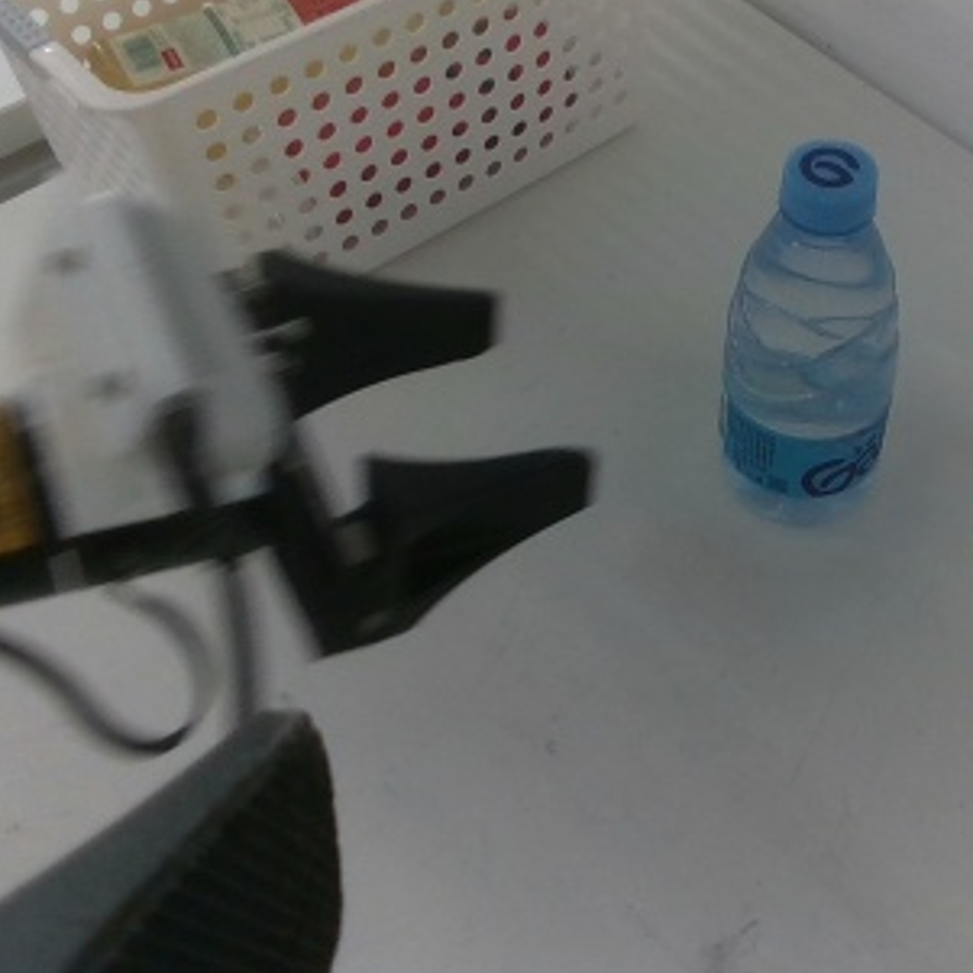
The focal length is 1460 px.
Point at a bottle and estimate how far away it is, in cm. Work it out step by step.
Location: (816, 299)
Edges: (729, 326), (897, 336)
Span in pixels = √((897 - 729)² + (336 - 326)²) = 168 px
True span ≈ 6.0 cm
Distance = focal length · true span / span in pixels = 1460 · 6.0 / 168 = 52.1 cm
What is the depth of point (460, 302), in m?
0.462
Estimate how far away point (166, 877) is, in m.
0.088
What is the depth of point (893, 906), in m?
0.504
